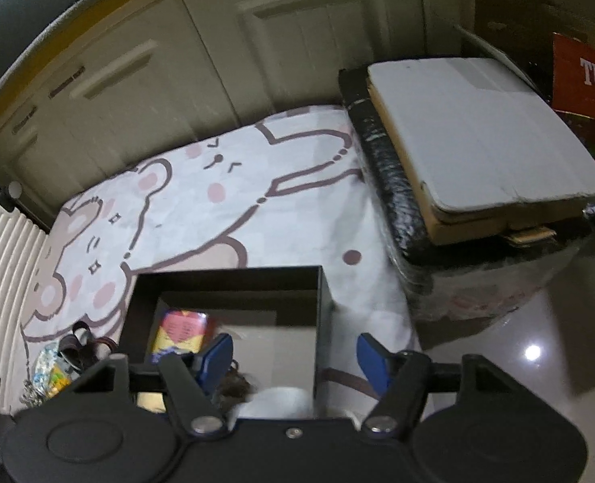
Could you figure out which of pixel 433,227 and pixel 536,322 is farther away? Answer: Pixel 536,322 is more distant.
Please report the distance between the lens and pixel 54,176. Answer: That's 55.1 cm.
Hey, which is nearer the camera, pixel 348,66 or pixel 160,311? Answer: I'd say pixel 160,311.
